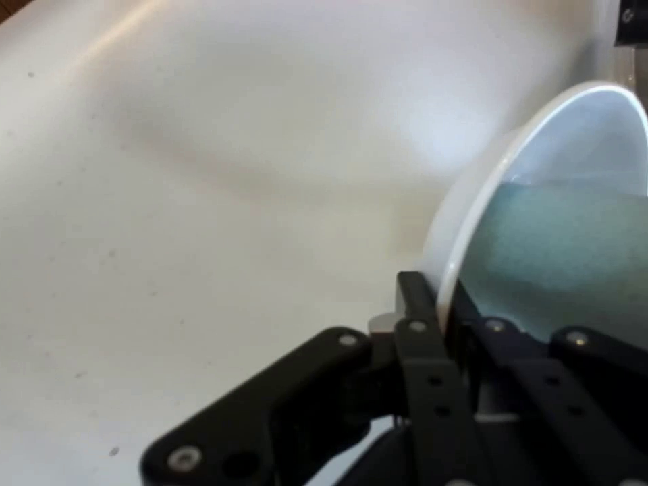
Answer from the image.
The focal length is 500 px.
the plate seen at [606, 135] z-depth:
18.1 centimeters
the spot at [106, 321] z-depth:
14.5 centimeters
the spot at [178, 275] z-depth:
15.5 centimeters
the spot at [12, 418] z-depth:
13.4 centimeters
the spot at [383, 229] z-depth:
20.7 centimeters
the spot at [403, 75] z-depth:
19.5 centimeters
